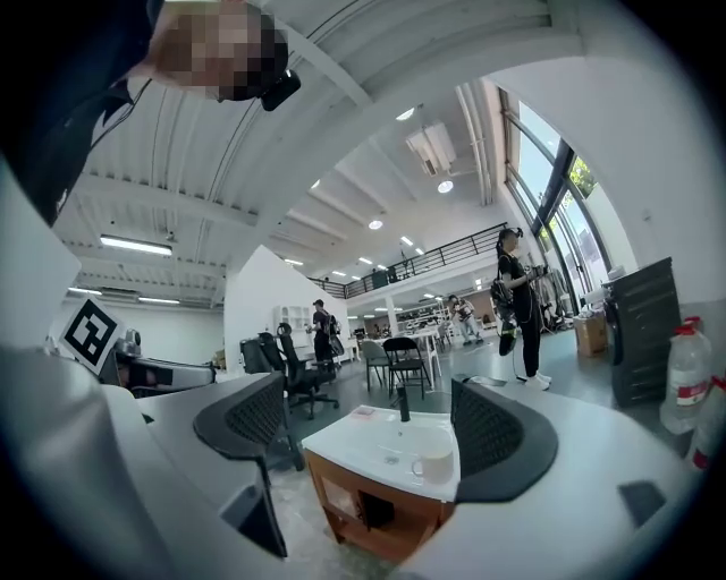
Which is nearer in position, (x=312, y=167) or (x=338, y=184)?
(x=312, y=167)

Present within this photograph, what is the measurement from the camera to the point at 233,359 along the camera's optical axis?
242.1 centimetres

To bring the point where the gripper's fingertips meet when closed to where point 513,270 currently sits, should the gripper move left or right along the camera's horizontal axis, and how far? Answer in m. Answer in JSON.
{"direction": "right", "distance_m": 1.474}

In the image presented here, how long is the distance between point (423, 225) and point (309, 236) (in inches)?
193.03

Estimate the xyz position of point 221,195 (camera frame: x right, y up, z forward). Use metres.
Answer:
(-1.605, 1.080, 1.448)

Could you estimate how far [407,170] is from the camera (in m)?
4.765

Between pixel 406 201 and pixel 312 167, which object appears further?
pixel 406 201

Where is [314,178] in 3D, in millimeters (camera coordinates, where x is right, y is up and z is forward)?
(-448, 1020, 1354)

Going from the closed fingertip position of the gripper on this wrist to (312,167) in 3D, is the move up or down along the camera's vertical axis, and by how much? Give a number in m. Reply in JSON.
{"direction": "up", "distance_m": 1.138}

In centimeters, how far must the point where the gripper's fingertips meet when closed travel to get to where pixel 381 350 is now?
220.4

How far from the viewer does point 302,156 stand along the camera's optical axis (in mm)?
1266

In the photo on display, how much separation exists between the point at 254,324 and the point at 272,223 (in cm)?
224.7

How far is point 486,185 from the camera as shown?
429.7cm

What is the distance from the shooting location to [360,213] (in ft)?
22.225

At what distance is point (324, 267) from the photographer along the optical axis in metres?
8.632

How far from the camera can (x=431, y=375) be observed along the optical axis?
205.1 cm

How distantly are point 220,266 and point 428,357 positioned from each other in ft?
13.309

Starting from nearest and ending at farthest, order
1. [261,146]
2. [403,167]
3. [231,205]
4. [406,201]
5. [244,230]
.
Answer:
[261,146], [231,205], [244,230], [403,167], [406,201]

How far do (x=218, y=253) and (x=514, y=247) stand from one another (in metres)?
4.253

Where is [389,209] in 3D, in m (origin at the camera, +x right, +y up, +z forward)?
(1.032, 3.359, 6.566)

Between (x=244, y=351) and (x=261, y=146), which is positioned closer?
(x=261, y=146)

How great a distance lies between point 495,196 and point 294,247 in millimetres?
8502

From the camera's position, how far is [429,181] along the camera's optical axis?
516.8 centimetres

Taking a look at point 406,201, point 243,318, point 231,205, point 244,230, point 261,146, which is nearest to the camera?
point 261,146

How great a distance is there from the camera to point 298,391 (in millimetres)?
1743

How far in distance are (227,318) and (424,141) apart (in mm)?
5909

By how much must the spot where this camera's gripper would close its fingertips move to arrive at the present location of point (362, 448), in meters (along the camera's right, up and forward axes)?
(0.000, -0.514, 0.383)
